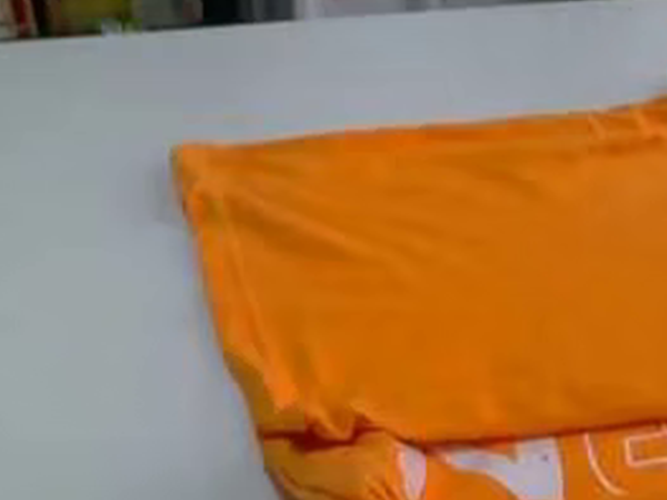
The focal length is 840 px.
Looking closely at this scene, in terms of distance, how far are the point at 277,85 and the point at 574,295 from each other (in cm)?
29.3

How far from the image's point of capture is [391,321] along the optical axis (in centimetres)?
34.0

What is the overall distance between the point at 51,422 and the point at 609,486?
197mm

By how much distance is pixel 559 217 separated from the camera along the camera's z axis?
41.1 centimetres

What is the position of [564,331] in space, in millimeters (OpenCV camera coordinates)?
(93, 33, 334)

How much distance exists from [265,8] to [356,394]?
1578 millimetres

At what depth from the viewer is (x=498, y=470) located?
273mm

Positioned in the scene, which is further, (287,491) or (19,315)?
(19,315)

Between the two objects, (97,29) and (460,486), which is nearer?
(460,486)

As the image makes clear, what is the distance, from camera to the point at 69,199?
17.55 inches

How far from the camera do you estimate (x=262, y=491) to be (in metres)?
0.269

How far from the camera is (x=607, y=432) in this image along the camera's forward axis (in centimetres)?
28.5

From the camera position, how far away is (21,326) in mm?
351

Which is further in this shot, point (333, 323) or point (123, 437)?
point (333, 323)

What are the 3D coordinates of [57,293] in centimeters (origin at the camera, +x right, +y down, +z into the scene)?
(-12.2, 2.0, 37.1)

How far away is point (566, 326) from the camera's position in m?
0.337

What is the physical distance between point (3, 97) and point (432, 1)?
4.117ft

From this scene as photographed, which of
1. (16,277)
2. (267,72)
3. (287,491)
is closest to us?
(287,491)

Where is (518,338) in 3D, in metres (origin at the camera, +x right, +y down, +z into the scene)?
(0.074, 0.036, 0.330)

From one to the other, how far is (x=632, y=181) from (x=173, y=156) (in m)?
0.245

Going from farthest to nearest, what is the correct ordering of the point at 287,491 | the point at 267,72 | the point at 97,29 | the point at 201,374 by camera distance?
the point at 97,29, the point at 267,72, the point at 201,374, the point at 287,491

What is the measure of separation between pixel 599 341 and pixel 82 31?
1667 mm

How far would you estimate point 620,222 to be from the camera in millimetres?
405
